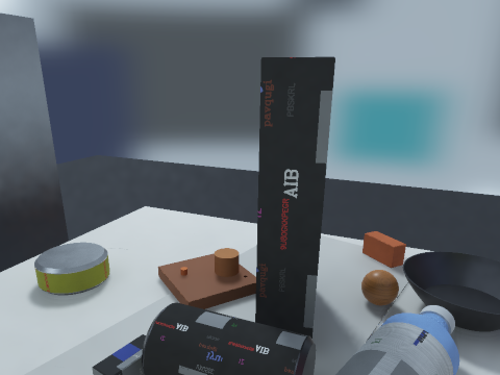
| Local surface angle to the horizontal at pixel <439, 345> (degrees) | 37° |
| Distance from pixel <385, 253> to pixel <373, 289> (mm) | 124 mm |
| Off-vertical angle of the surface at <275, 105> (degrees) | 0° |
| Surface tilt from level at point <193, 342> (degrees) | 38° |
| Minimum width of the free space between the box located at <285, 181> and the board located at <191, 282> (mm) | 8 mm |
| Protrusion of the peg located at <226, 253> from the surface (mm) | 25 mm |
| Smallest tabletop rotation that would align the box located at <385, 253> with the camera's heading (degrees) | 28° |
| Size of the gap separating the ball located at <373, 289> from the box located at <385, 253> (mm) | 78 mm |
